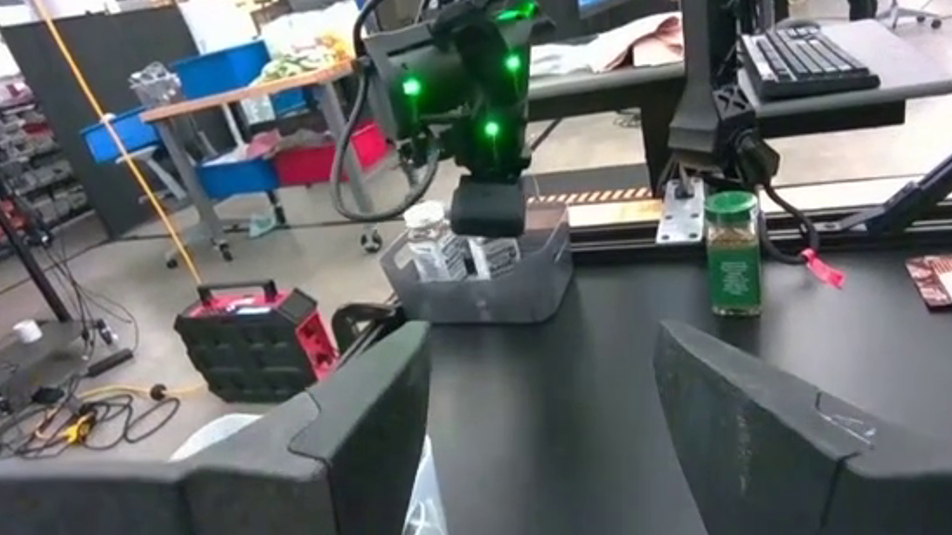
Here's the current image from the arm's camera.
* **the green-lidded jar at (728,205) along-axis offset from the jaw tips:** 371 mm.
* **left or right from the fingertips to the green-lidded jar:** Right.
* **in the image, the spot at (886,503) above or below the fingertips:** Below.
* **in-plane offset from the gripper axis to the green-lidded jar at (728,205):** 192 mm to the right and 78 mm down.
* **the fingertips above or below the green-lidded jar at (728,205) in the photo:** Below.
